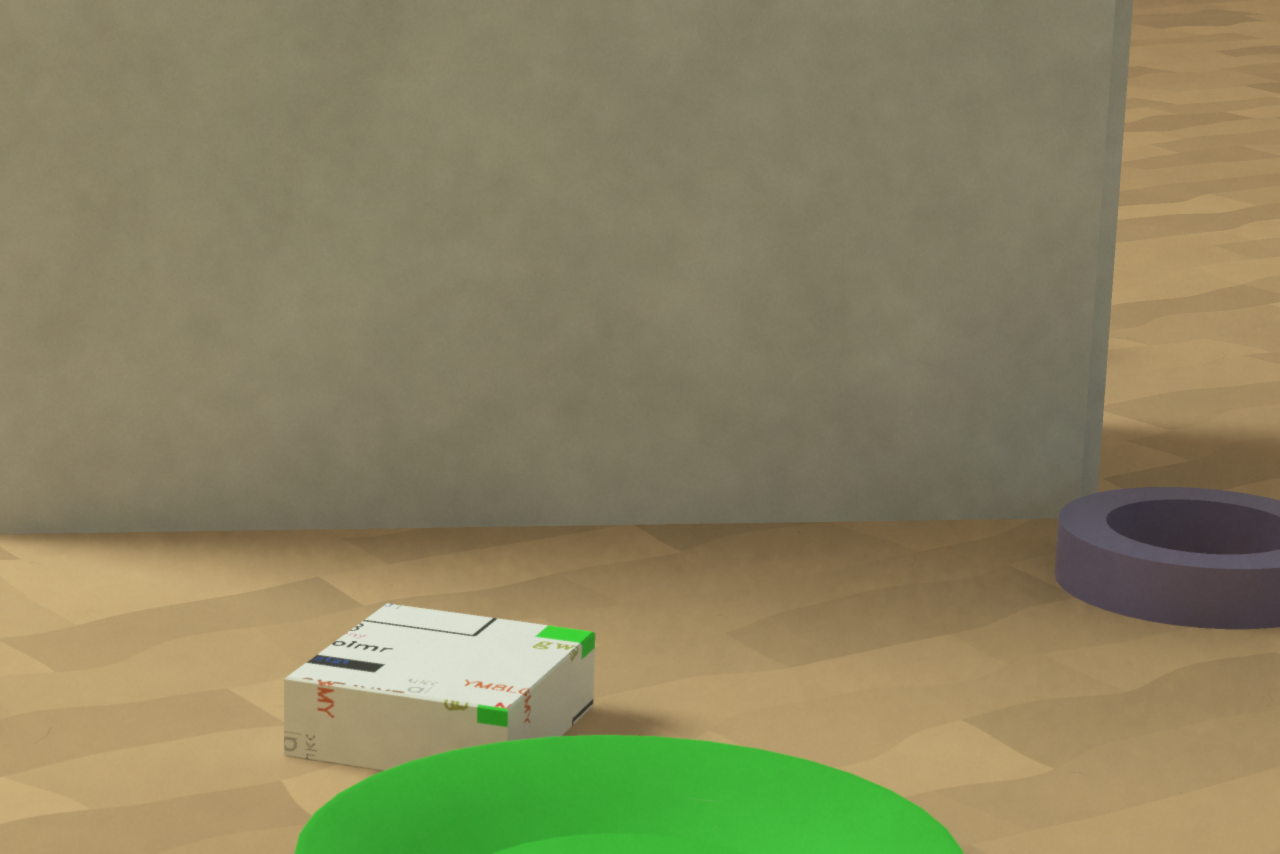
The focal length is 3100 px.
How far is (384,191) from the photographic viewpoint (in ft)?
4.058

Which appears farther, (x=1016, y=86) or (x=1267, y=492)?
(x=1267, y=492)

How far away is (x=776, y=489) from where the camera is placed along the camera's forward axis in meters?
1.295

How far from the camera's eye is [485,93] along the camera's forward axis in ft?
4.046

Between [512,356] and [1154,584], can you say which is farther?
[512,356]

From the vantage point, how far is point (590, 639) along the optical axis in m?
1.062

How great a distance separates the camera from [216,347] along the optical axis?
1242 mm

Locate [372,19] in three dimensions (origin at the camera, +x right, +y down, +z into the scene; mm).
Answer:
(-105, -160, 1219)

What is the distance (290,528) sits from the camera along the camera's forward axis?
4.156 feet

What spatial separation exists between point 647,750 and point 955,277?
1.201 feet

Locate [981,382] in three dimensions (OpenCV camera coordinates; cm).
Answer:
(14.3, -1.9, 129.7)

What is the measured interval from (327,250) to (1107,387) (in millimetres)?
475

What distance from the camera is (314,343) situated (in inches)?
49.15

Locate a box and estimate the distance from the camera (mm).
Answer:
[435, 687], 1006 mm

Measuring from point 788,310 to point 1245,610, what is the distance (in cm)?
22.8

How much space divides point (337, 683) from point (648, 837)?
4.83 inches

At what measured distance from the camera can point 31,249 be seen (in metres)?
1.221

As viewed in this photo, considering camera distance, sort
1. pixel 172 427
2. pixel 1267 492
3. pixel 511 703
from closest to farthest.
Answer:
pixel 511 703
pixel 172 427
pixel 1267 492
